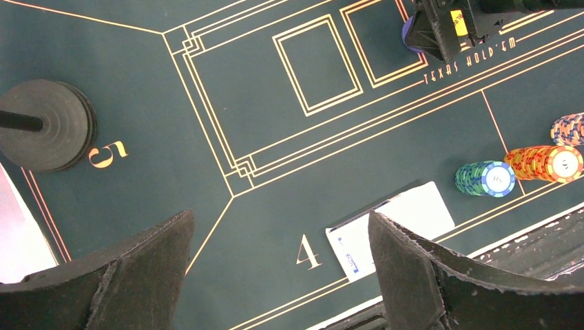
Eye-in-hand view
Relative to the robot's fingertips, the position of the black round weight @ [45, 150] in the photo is higher.
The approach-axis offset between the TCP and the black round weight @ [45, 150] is 15.8 cm.
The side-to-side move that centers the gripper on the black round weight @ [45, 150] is 28.0 cm to the left.
